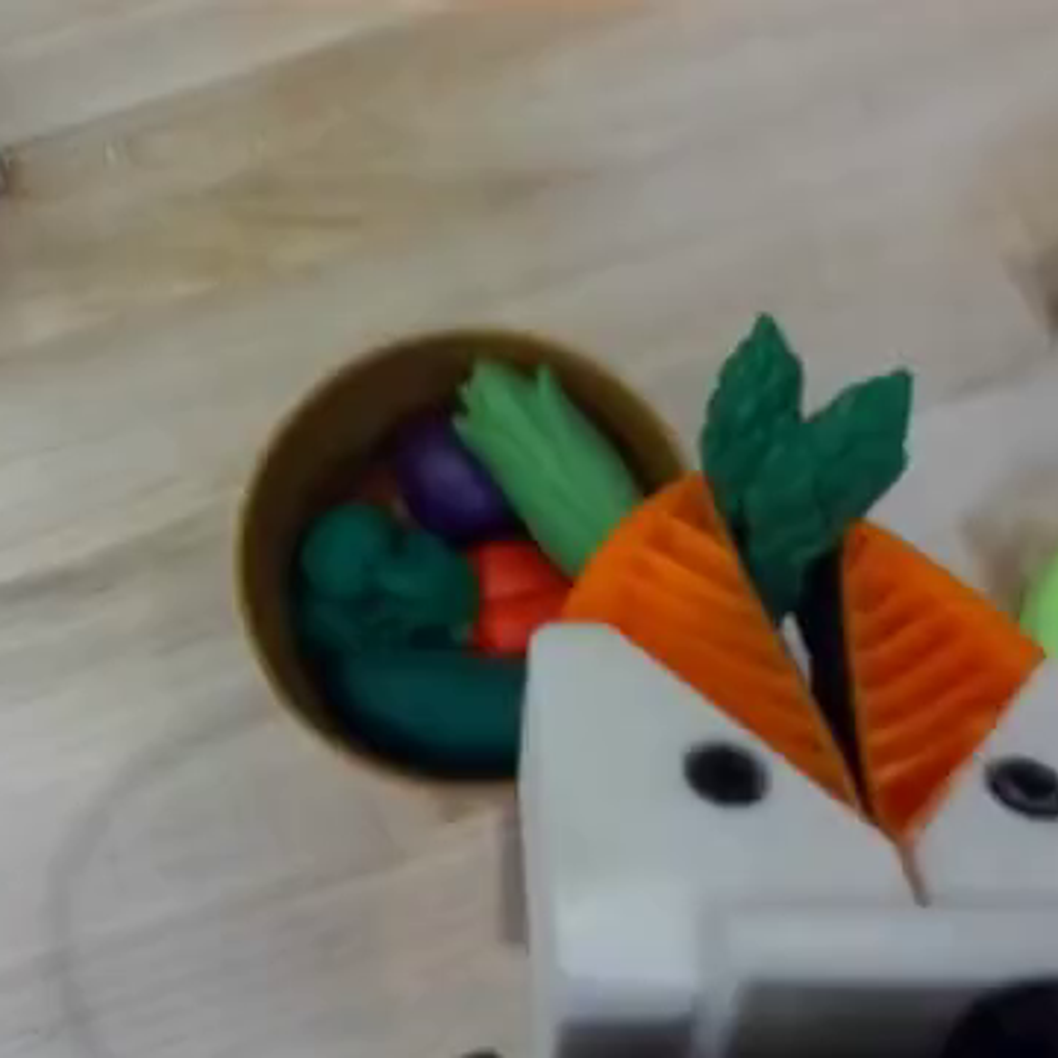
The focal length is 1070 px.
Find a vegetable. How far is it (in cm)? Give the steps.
Location: (448, 486)
Endpoints: (408, 431), (479, 539)
Apparent span = sqrt((479 - 408)^2 + (539 - 431)^2) = 129 px
True span ≈ 4.5 cm
Distance from the camera = focal length * true span / apparent span = 1070 * 4.5 / 129 = 37.3 cm
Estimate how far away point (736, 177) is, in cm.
48.0
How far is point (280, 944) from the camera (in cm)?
38.1
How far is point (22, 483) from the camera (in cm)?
44.3
